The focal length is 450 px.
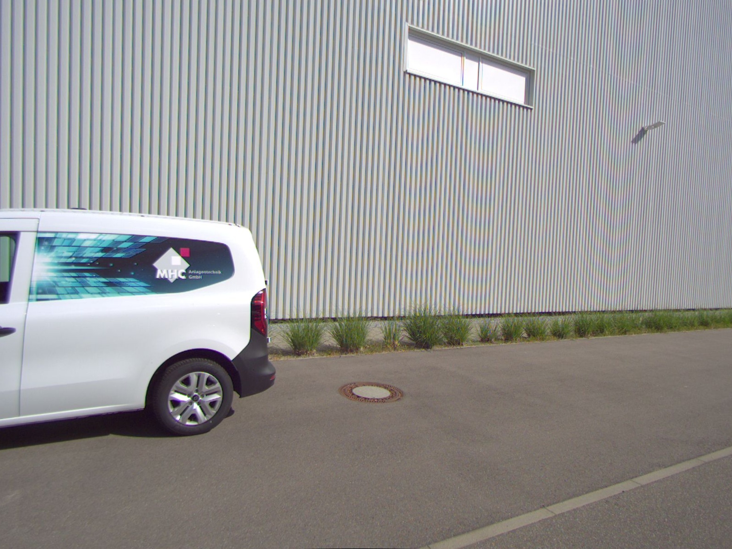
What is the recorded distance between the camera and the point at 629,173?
49.1ft

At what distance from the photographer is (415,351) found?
7.39 m

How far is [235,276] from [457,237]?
27.0 feet

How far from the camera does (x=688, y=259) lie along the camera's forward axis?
55.7ft

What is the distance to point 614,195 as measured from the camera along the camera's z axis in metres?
14.6

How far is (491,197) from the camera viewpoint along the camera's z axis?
1192cm

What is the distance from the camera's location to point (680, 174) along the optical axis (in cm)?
1646

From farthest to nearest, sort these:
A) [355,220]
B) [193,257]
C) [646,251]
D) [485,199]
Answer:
[646,251] > [485,199] > [355,220] > [193,257]

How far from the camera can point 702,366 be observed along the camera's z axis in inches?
299

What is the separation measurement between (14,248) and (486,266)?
10420mm

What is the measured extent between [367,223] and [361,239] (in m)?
0.41

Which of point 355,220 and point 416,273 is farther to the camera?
point 416,273

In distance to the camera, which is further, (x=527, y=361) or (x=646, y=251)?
(x=646, y=251)

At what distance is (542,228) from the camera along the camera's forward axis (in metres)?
13.0

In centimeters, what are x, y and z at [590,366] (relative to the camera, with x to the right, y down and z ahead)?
(351, 138, 708)

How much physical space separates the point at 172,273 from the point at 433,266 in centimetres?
805

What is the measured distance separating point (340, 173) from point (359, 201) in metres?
0.71

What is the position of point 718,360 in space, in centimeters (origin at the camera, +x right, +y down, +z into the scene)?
(635, 149, 814)

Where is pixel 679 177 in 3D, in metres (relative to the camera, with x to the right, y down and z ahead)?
(11.44, -3.39, 16.56)

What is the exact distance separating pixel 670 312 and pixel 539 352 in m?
6.67

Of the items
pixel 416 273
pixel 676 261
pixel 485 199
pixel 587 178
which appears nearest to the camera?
pixel 416 273

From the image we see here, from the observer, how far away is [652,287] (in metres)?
16.0

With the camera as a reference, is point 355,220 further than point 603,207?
No
